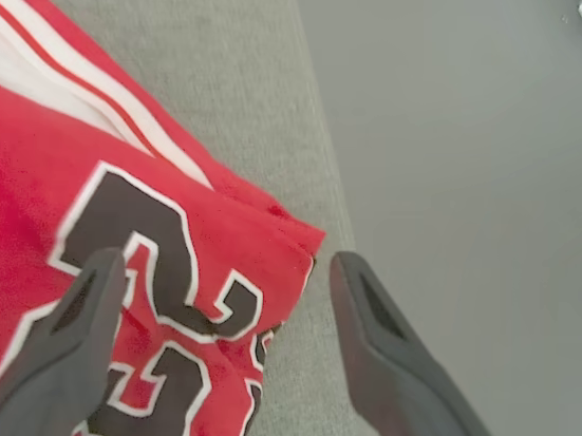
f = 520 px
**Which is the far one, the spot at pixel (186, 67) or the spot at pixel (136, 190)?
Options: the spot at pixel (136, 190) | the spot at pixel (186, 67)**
the spot at pixel (186, 67)

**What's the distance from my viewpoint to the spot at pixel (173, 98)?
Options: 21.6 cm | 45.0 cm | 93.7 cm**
21.6 cm

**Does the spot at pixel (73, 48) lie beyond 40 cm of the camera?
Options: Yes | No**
No

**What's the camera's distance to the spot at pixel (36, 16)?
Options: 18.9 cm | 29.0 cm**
18.9 cm

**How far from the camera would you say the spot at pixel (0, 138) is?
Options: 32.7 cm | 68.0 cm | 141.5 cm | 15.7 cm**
15.7 cm

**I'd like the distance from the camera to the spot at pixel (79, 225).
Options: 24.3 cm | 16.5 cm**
16.5 cm

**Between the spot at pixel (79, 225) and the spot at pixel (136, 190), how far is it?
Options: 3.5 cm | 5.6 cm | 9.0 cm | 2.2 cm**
2.2 cm

